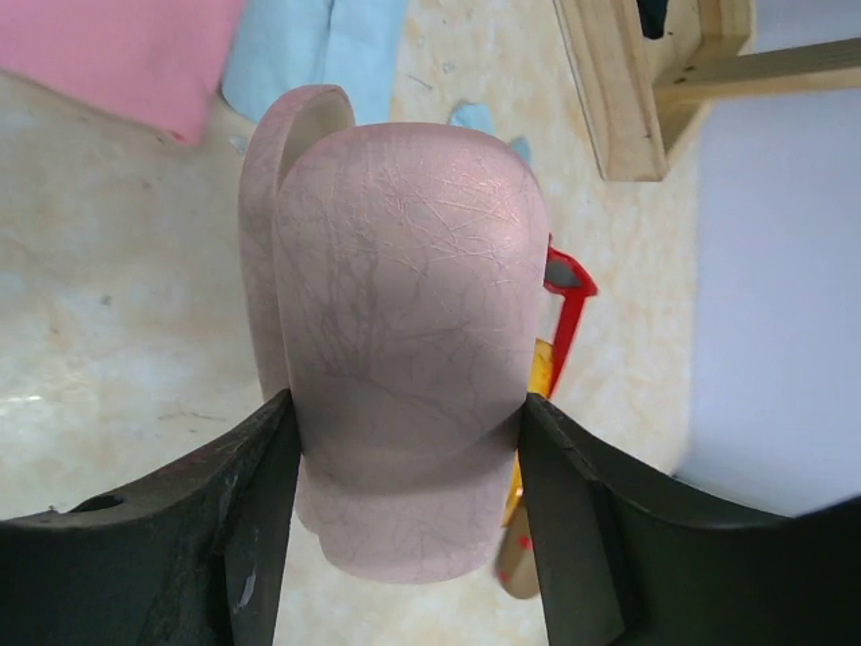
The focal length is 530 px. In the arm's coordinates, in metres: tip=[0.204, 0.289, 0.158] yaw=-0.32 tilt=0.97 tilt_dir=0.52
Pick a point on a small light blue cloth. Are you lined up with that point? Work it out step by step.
Small light blue cloth: at (471, 115)
Spot straight below the gripper: (417, 399)
Offset right in the picture ≈ 0.173 m
Offset up in the picture ≈ 0.113 m
Picture right, in the arm's axes = (cos(yaw), sin(yaw)) = (cos(-0.32), sin(-0.32)) = (0.949, -0.315)
Picture up, in the arm's axes = (-sin(yaw), cos(yaw)) = (0.315, 0.949)
Move = offset right * picture right + offset up * picture up = 0.173 * (0.949, -0.315) + 0.113 * (0.315, 0.949) = (0.200, 0.053) m
Target = tip + move = (0.204, 0.289) + (0.200, 0.053) = (0.404, 0.342) m
Distance to move = sqrt(0.200^2 + 0.053^2) = 0.207 m
Lined up (within 0.02 m)? 0.207 >= 0.02, so no
